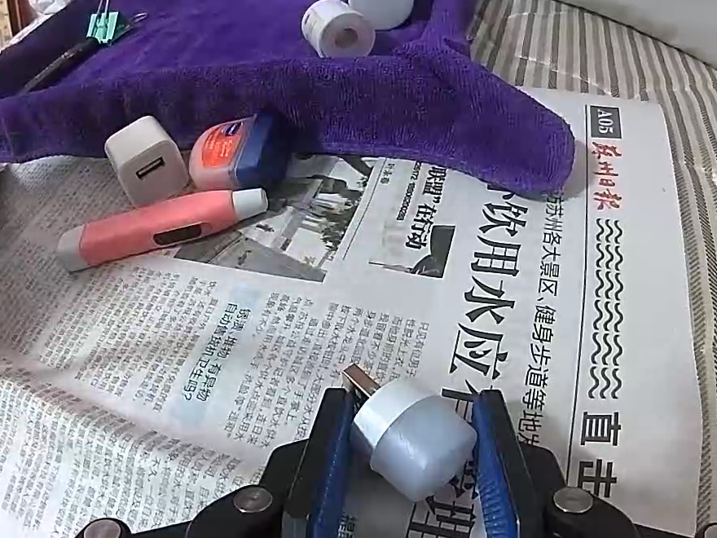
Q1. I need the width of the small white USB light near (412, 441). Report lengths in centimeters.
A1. 2.0 centimeters

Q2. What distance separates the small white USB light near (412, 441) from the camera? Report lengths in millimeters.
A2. 101 millimeters

